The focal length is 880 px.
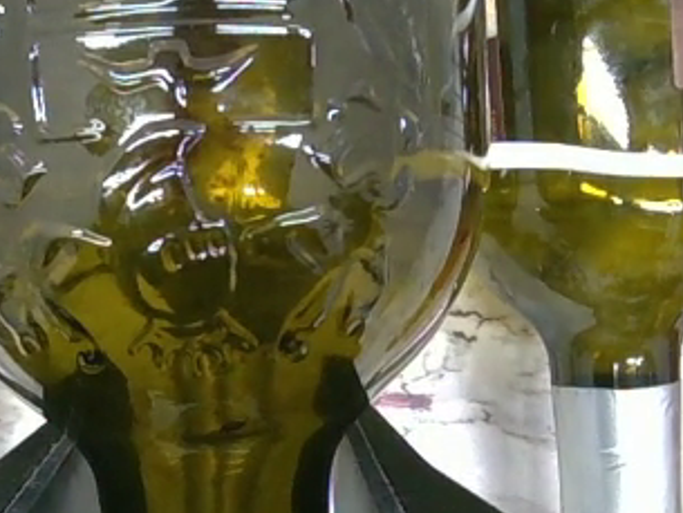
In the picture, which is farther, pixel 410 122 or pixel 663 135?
pixel 663 135

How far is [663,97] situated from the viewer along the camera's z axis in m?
0.184

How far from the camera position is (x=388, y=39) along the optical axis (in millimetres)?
91

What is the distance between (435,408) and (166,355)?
0.175 meters

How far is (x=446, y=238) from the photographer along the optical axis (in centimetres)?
10.4

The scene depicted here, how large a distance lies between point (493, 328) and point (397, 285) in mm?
166

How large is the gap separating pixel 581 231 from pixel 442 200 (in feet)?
0.342

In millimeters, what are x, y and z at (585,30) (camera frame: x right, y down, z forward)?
(49, -46, 186)

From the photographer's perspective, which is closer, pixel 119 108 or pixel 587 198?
pixel 119 108

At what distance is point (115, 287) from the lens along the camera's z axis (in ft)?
0.287

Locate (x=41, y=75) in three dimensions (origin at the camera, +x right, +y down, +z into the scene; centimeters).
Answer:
(-2.9, -1.8, 8.4)

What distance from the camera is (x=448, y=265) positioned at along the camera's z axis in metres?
0.107

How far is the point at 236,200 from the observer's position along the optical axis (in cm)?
8.7

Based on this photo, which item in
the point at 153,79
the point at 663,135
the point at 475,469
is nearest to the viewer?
the point at 153,79

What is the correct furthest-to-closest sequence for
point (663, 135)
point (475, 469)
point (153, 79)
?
point (475, 469) > point (663, 135) > point (153, 79)

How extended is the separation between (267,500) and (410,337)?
2.6 cm

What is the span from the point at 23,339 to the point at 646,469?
16.0cm

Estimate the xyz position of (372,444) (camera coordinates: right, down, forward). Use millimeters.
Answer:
(4, 25, 115)

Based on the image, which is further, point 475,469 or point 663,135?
point 475,469

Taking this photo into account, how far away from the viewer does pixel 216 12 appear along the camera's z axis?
0.083 metres

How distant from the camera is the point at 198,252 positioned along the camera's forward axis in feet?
0.284

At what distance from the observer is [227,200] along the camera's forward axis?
0.086 meters
